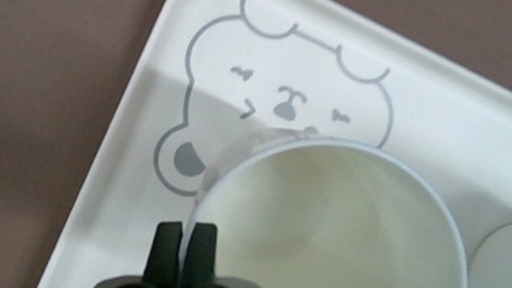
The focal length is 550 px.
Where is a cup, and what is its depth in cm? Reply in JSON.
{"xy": [323, 218], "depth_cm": 21.7}
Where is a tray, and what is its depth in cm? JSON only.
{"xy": [248, 54], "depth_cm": 24.1}
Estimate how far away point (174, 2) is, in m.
0.228
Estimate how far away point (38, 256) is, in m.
0.230
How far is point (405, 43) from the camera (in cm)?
24.7
